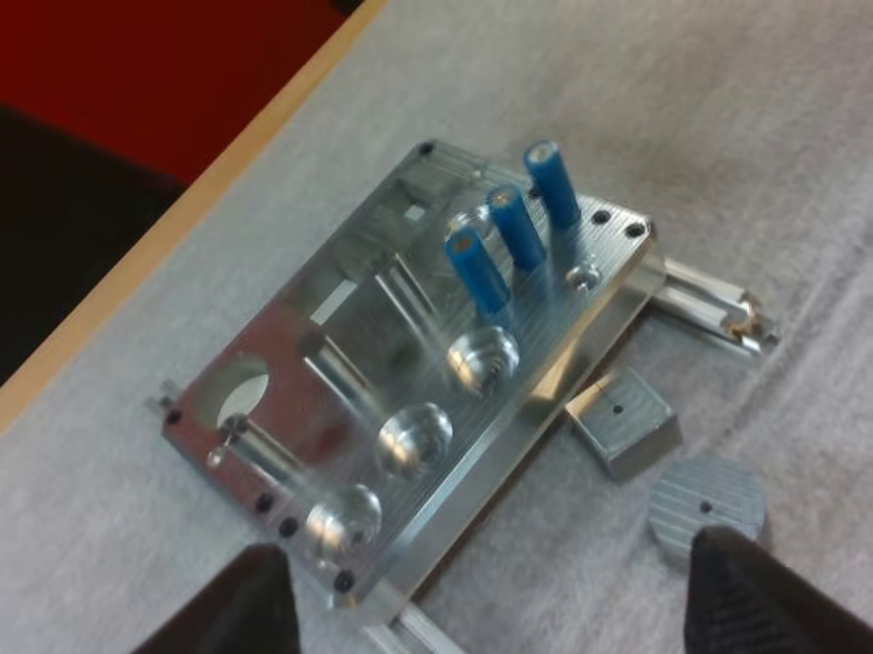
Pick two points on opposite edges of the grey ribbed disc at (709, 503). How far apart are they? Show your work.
Physical span ≈ 4.8 cm
Edges: (650, 518), (761, 491)
Apparent span = √((761 − 650)² + (518 − 491)²) = 114 px
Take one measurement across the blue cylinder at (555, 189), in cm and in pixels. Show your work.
Physical span ≈ 4.9 cm
Edges: (535, 143), (572, 225)
Apparent span = √((572 − 535)² + (225 − 143)²) = 90 px
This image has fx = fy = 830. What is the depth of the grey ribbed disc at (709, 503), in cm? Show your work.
Distance from the camera = focal length × physical span / apparent span = 830 × 4.8 / 114 = 34.9 cm
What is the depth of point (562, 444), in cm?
43.6
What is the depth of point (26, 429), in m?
0.608
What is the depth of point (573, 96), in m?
0.585
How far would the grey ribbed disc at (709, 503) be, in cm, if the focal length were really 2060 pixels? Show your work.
Distance from the camera = focal length × physical span / apparent span = 2060 × 4.8 / 114 = 86.7 cm
